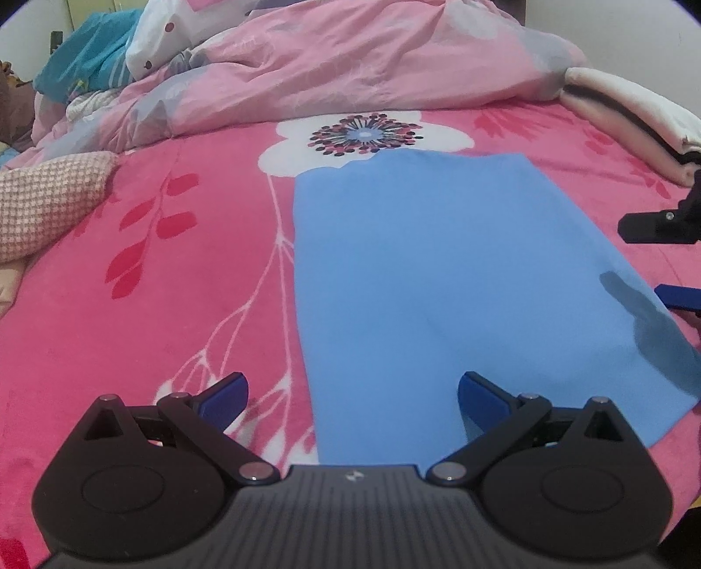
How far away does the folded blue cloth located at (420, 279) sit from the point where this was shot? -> 191 mm.
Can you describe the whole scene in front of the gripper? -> A light blue cloth lies on a bright pink floral bedspread, with the dark gripper's fingers reaching in from the bottom. Rumpled pink and pale bedding is piled at the back, with a textured beige item on the left and folded fabric on the right. Parts of another dark gripper-like device show at the right edge.
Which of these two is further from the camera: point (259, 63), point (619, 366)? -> Point (259, 63).
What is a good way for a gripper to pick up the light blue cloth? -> Pinch an edge or corner, then lift gently.
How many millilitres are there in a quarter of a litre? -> There are 250 millilitres in a quarter of a litre.
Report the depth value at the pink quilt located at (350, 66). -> 389 mm.
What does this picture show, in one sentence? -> It shows a black gripper with blue fingertip pads facing a light blue cloth spread on a pink floral bed.
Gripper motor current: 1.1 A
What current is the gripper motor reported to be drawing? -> 1.1 A
